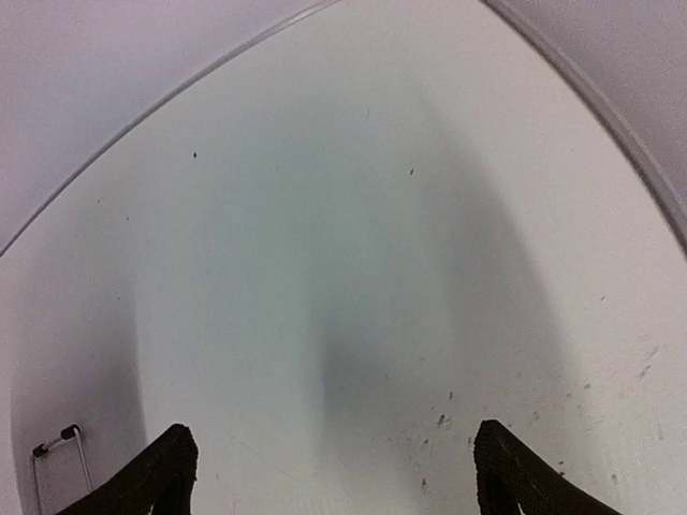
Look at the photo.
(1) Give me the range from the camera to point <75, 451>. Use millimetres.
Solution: 261
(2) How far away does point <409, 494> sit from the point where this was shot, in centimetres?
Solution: 15.7
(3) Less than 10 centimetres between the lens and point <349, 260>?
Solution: no
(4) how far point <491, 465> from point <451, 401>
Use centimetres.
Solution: 9.0
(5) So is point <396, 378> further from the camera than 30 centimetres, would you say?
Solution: no
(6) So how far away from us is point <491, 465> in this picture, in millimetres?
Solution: 81
